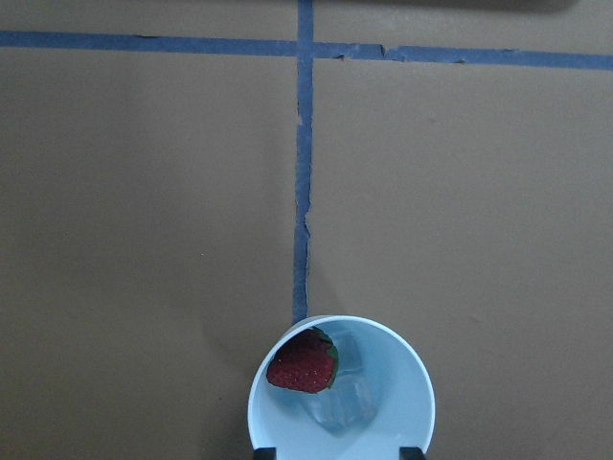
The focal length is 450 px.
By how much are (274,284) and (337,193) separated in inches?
2.63

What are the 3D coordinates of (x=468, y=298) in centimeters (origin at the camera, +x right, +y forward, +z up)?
(9.9, 27.2, -4.0)

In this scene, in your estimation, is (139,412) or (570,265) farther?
(570,265)

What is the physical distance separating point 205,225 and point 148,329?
0.225ft

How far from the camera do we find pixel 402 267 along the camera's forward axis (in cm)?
27.1

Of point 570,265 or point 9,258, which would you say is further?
point 570,265

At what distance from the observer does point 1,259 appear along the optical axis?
0.842 ft

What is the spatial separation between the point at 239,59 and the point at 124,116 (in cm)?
7.7

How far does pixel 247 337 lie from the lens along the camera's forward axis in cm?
26.3

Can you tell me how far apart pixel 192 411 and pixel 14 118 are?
20.1 centimetres

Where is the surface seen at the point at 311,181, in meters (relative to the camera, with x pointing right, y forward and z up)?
(0.003, 0.270, 0.031)

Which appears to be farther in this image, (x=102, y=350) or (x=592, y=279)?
(x=592, y=279)

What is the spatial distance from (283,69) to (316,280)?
130 mm

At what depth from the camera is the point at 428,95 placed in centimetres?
27.7

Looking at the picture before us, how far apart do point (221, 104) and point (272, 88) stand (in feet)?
0.106

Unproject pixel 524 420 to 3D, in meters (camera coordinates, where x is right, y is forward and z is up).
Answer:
(0.132, 0.270, -0.114)

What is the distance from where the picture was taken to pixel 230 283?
26.4 centimetres

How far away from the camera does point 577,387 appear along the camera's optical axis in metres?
0.273

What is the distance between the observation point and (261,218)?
26.7 cm

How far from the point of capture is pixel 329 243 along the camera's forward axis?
26.9cm

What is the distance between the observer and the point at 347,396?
25.0 centimetres
